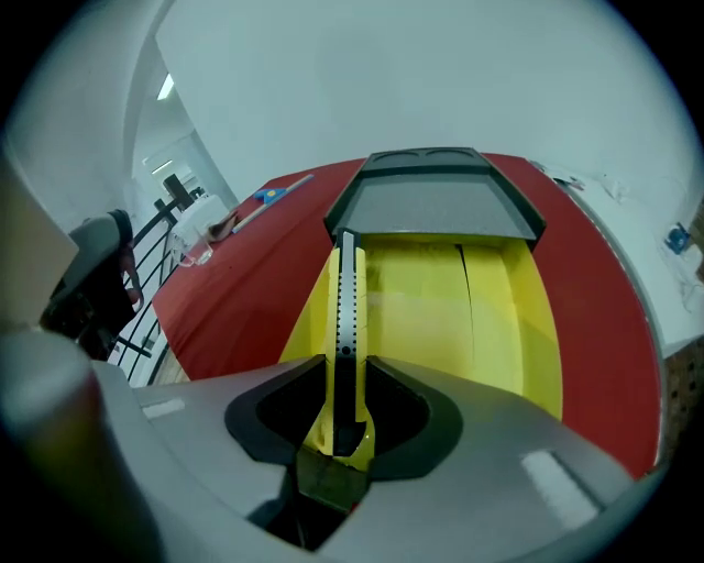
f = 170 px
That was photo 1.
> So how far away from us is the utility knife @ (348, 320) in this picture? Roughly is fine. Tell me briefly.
Looks like 11 cm.
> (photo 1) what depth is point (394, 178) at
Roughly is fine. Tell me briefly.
Roughly 23 cm from the viewpoint.
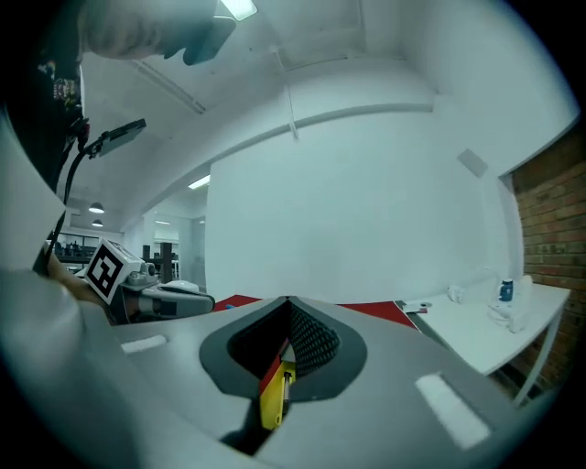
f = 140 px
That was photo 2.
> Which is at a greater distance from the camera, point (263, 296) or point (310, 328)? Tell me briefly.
Farther: point (263, 296)
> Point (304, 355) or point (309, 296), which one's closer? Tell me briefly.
Point (304, 355).
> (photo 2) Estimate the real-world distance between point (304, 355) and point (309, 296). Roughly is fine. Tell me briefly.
I'd say 95 cm.
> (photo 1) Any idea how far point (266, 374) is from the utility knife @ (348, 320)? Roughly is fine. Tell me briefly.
roughly 6 cm
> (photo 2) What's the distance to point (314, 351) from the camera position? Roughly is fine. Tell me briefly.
7 cm.
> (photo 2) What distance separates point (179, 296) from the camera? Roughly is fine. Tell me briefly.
It's roughly 15 cm from the lens.
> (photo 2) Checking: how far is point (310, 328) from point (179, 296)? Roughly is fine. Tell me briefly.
My estimate is 19 cm.
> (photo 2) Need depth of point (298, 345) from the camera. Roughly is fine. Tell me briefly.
Roughly 9 cm.
